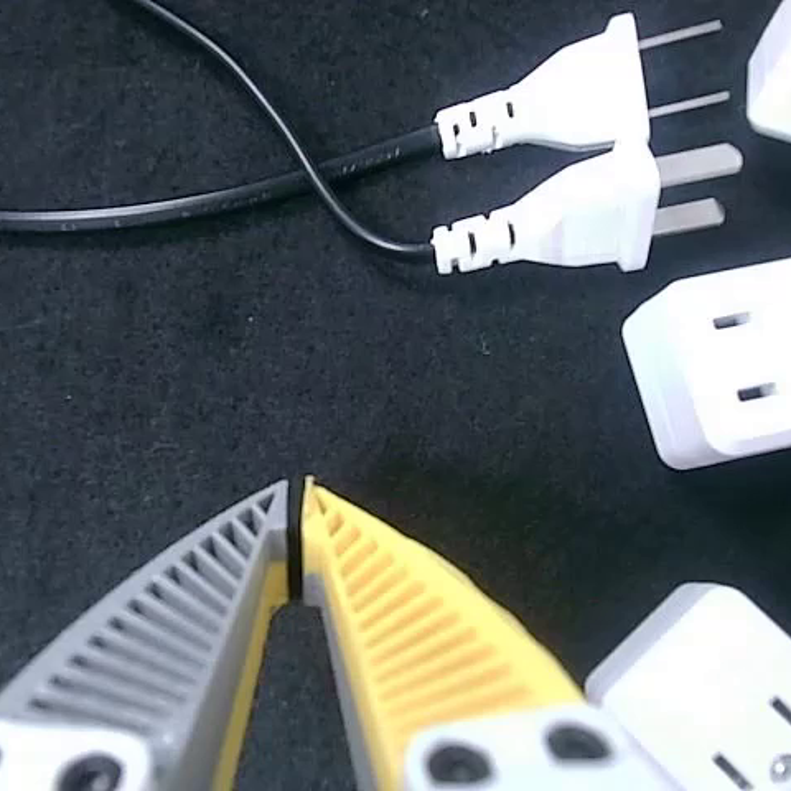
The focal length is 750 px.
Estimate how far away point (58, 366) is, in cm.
15.5
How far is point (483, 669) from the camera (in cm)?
8.5
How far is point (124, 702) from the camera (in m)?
0.079
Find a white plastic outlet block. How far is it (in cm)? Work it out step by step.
Pixel: (772, 355)
Endpoints: (745, 268), (781, 449)
Size in pixels = sqrt((781 - 745)^2 + (449 - 268)^2) = 185 px
True size ≈ 2.9 cm
Distance = focal length * true size / size in pixels = 750 * 2.9 / 185 = 11.8 cm
